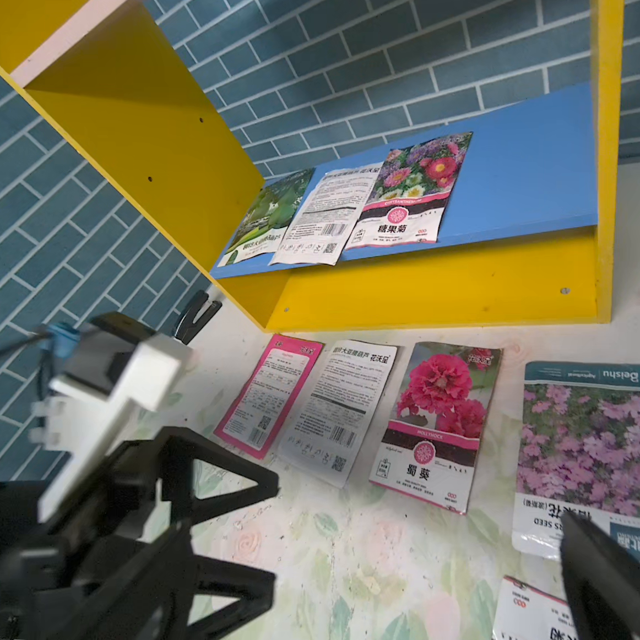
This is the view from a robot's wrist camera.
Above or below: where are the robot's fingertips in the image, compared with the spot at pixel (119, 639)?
above
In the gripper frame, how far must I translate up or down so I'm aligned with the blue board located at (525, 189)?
up by 0.036 metres
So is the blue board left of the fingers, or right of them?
right
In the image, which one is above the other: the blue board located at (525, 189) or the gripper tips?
the blue board located at (525, 189)
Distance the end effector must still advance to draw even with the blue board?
approx. 0.304 metres
